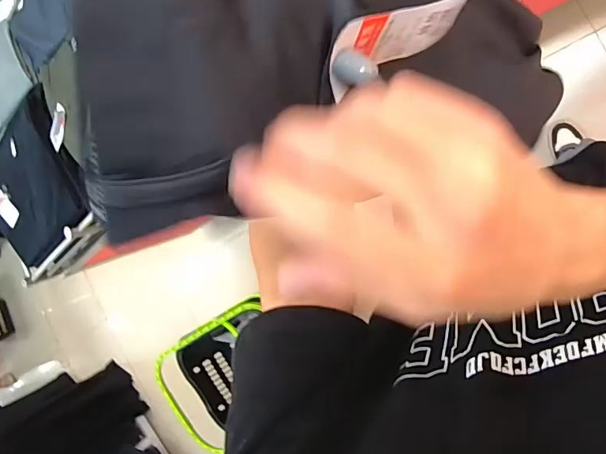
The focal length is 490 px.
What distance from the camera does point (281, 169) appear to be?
0.162m

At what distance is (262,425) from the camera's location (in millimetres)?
275

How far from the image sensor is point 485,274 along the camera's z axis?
15.7cm

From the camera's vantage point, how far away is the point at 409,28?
9.05 inches

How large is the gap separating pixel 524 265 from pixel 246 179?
0.108 metres

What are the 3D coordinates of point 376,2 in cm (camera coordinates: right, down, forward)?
(3.2, -10.9, 21.8)

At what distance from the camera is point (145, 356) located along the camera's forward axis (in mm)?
2238

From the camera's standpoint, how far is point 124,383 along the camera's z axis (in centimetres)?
221.3

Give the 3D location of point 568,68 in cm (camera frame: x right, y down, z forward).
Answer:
(70.6, -43.0, 111.9)

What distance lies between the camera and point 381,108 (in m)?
0.160

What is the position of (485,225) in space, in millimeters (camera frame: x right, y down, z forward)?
(59, 0, 151)

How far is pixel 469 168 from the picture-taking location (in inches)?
5.90

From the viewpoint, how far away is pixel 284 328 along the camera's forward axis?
1.102 feet
